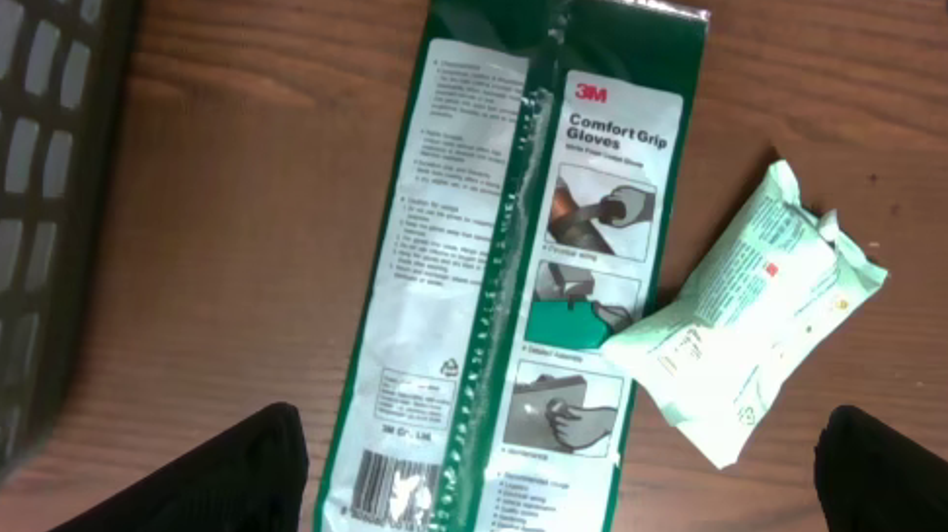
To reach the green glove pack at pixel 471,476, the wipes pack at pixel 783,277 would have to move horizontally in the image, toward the left.
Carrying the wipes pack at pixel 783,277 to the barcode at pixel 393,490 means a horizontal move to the left in the frame.
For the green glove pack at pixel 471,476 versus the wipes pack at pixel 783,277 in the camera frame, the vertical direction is down.
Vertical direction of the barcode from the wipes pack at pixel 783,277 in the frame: down
